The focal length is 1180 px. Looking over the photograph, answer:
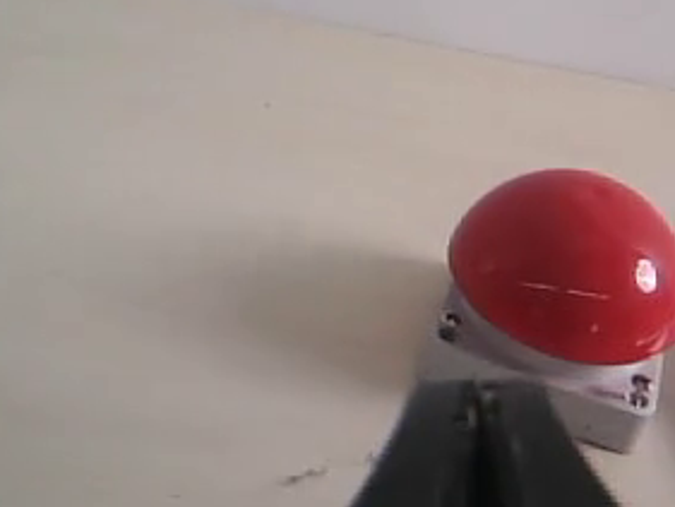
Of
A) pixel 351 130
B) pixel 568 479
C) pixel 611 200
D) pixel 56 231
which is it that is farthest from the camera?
pixel 351 130

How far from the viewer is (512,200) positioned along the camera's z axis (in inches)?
14.55

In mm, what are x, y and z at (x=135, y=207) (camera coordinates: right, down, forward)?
(-81, -19, 493)

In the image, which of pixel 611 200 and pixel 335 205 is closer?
pixel 611 200

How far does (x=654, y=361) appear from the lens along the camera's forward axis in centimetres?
38.0

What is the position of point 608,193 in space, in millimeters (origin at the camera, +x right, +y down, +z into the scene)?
(86, -19, 371)

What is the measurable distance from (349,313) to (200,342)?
0.196 feet

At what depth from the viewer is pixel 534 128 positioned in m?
0.612

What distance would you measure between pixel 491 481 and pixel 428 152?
1.582 feet

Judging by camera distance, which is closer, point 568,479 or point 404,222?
point 568,479

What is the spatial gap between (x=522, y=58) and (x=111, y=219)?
0.953ft

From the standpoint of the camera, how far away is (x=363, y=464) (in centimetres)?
39.0

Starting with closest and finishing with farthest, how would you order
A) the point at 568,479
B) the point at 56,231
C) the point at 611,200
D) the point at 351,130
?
1. the point at 568,479
2. the point at 611,200
3. the point at 56,231
4. the point at 351,130

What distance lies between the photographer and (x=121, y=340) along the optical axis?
1.393ft

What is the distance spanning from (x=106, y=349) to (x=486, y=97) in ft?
0.949

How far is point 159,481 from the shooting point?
14.74 inches

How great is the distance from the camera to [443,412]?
10.9 cm

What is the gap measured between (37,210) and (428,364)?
0.177 m

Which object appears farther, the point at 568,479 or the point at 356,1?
the point at 356,1

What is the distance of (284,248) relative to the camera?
0.485m

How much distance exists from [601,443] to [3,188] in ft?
0.841

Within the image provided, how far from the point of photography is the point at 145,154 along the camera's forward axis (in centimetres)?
52.9

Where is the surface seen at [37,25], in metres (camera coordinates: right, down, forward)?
(-0.152, -0.117, 0.617)
